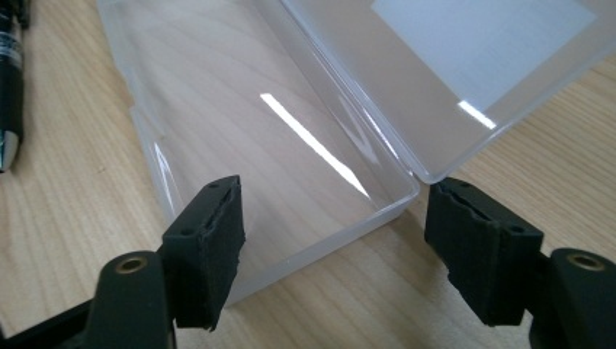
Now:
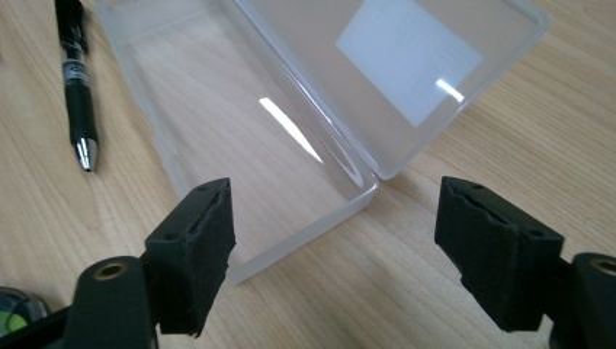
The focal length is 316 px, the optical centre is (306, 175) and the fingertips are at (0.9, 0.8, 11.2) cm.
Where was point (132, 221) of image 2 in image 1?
[52, 240]
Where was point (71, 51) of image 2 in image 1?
[5, 23]
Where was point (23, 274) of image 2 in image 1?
out of view
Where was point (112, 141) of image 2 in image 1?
[41, 135]
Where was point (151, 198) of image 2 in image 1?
[81, 210]
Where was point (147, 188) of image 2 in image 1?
[77, 196]
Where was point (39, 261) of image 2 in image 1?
out of view
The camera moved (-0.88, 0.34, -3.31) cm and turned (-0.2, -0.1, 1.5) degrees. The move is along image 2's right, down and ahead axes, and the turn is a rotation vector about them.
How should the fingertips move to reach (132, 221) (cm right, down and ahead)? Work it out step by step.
Same point in image 1: (52, 240)
Lens distortion: small
With the camera's turn undone = (52, 240) rotated by (0.2, 0.1, -1.5) degrees = (55, 245)
Shift in x = 55 - 132 = -77 px
Pixels from centre = 55 - 306 = -251 px
Depth = (focal length · move right - pixels from centre · move ahead) / shift = (316 · (-0.88) - (-251) · (-3.31)) / (-77) = (-278.08 - 830.81) / (-77) = -1108.89 / (-77) = 14.4 cm
Right of the camera = (x - centre x) · depth / focal length = (132 - 306) · 14.4 / 316 = -7.9 cm
Down from the camera = (y - centre y) · depth / focal length = (221 - 175) · 14.4 / 316 = 2.1 cm
Offset = (right, down, depth) - fingertips = (-7.9, 2.1, 14.4) - (0.9, 0.8, 11.2) = (-8.8, 1.3, 3.2) cm
Between the fingers? no
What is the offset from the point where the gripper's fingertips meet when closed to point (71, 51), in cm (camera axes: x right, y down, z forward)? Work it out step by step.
Same point in image 1: (5, 23)
Lens distortion: small
With the camera's turn undone = (5, 23) rotated by (0.2, 0.1, -1.5) degrees = (2, 30)
Shift in x = 2 - 71 = -69 px
Pixels from centre = 2 - 306 = -304 px
Depth = (focal length · move right - pixels from centre · move ahead) / shift = (316 · (-0.88) - (-304) · (-3.31)) / (-69) = (-278.08 - 1006.24) / (-69) = -1284.32 / (-69) = 18.6 cm
Right of the camera = (x - centre x) · depth / focal length = (71 - 306) · 18.6 / 316 = -13.8 cm
Down from the camera = (y - centre y) · depth / focal length = (51 - 175) · 18.6 / 316 = -7.3 cm
Offset = (right, down, depth) - fingertips = (-13.8, -7.3, 18.6) - (0.9, 0.8, 11.2) = (-14.7, -8.1, 7.4) cm
Between the fingers? no
